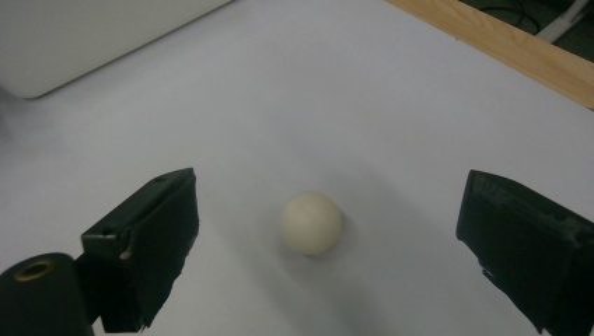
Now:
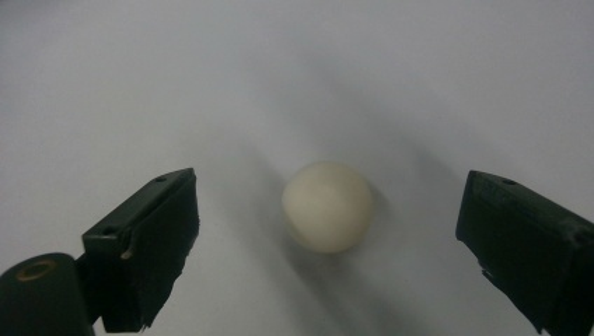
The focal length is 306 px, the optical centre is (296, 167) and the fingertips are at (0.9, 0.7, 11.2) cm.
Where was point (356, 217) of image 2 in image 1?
[333, 228]
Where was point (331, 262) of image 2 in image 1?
[314, 264]
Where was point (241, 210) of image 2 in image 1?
[243, 228]
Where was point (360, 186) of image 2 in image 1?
[333, 209]
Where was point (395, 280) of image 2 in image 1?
[363, 276]
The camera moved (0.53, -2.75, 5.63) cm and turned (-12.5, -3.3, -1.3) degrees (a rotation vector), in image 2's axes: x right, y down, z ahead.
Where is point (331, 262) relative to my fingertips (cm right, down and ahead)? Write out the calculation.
In image 1: (314, 264)
Lens distortion: small
Without the rotation = (314, 264) rotated by (12.5, 3.3, 1.3) degrees = (329, 195)
Parallax in y = 195 − 262 = -67 px
Pixels from centre = 195 − 167 = 28 px
Depth = (focal length × move down − pixels from centre × move ahead) ÷ parallax = (306 × (-2.75) − 28 × 5.63) ÷ (-67) = (-841.5 − 157.64) ÷ (-67) = -999.14 ÷ (-67) = 14.9 cm
Right of the camera = (x − centre x) × depth ÷ focal length = (331 − 296) × 14.9 ÷ 306 = 1.7 cm
Down from the camera = (y − centre y) × depth ÷ focal length = (262 − 167) × 14.9 ÷ 306 = 4.6 cm
From the fingertips = (right, down, depth) − fingertips = (1.7, 4.6, 14.9) − (0.9, 0.7, 11.2) = (0.8, 3.9, 3.7) cm
Between the fingers? no
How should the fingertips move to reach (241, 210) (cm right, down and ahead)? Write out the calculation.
In image 1: (243, 228)
Lens distortion: small
Without the rotation = (243, 228) rotated by (12.5, 3.3, 1.3) degrees = (261, 159)
Parallax in y = 159 − 210 = -51 px
Pixels from centre = 159 − 167 = -8 px
Depth = (focal length × move down − pixels from centre × move ahead) ÷ parallax = (306 × (-2.75) − (-8) × 5.63) ÷ (-51) = (-841.5 − (-45.04)) ÷ (-51) = -796.46 ÷ (-51) = 15.6 cm
Right of the camera = (x − centre x) × depth ÷ focal length = (241 − 296) × 15.6 ÷ 306 = -2.8 cm
Down from the camera = (y − centre y) × depth ÷ focal length = (210 − 167) × 15.6 ÷ 306 = 2.2 cm
From the fingertips = (right, down, depth) − fingertips = (-2.8, 2.2, 15.6) − (0.9, 0.7, 11.2) = (-3.7, 1.5, 4.4) cm
Between the fingers? no
